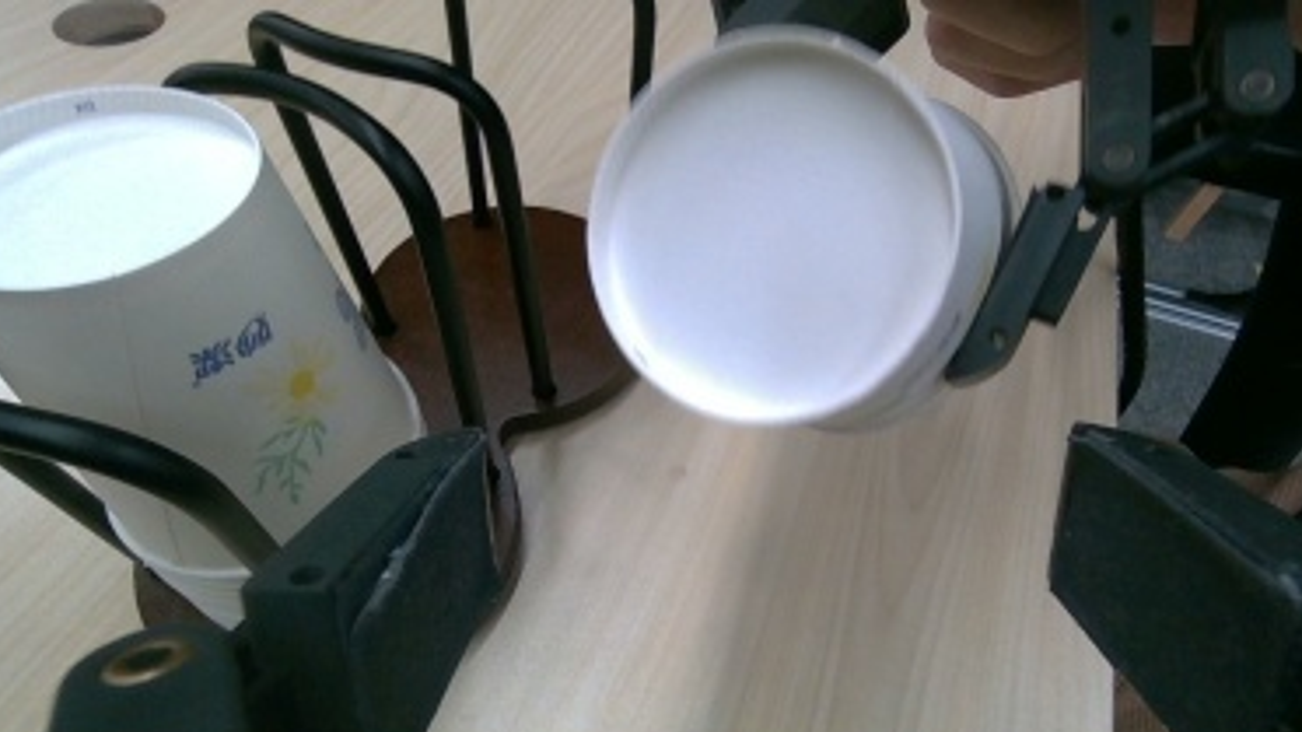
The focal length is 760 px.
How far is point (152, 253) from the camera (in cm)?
11.5
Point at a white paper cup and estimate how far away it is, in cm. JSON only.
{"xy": [806, 194], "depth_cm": 10.3}
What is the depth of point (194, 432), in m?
0.135
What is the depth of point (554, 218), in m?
0.310
